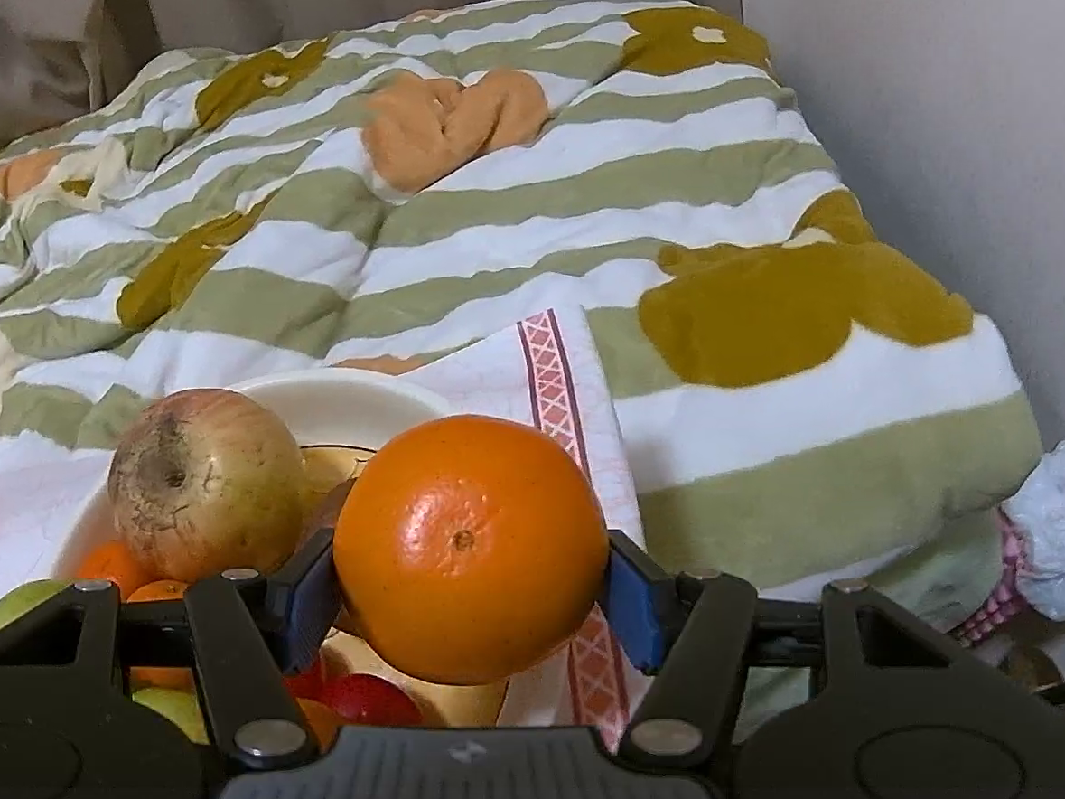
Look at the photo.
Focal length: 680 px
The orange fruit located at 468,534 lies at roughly 0.114 m from the camera.
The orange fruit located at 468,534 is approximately 0.051 m in width.
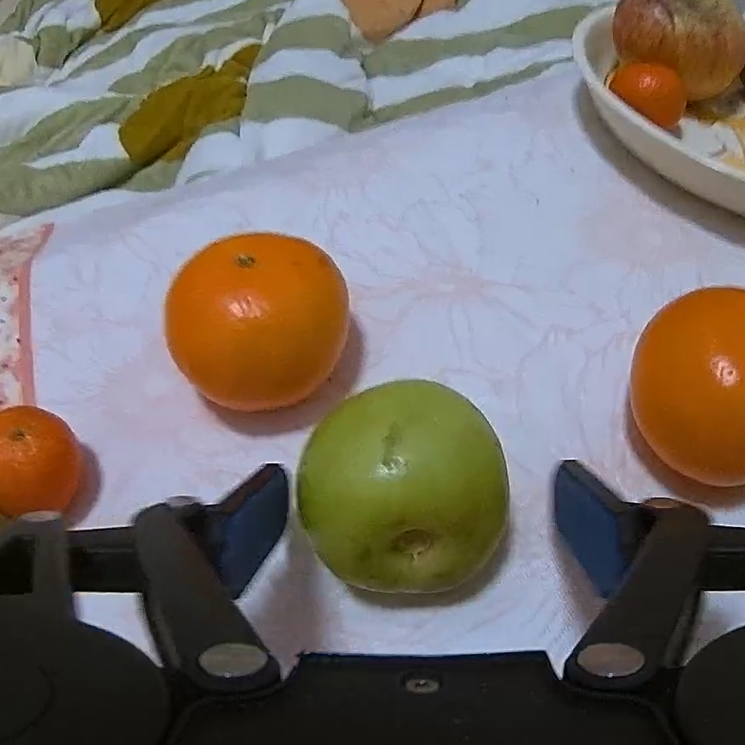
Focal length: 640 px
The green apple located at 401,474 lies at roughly 0.138 m from the camera.
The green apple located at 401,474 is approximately 0.050 m in width.
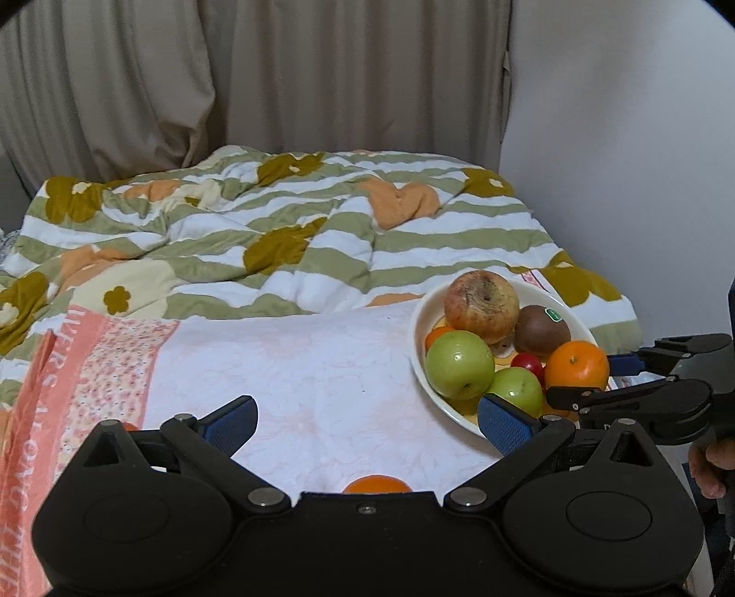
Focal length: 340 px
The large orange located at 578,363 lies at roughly 0.237 m from the camera.
